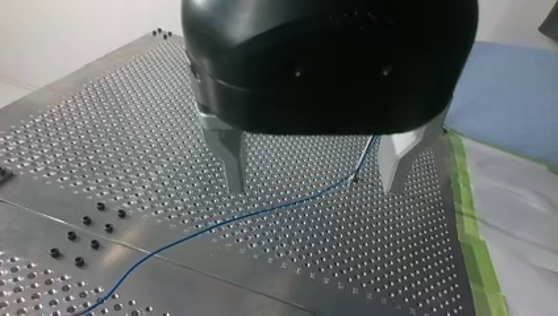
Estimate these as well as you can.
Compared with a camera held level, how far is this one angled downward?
33 deg
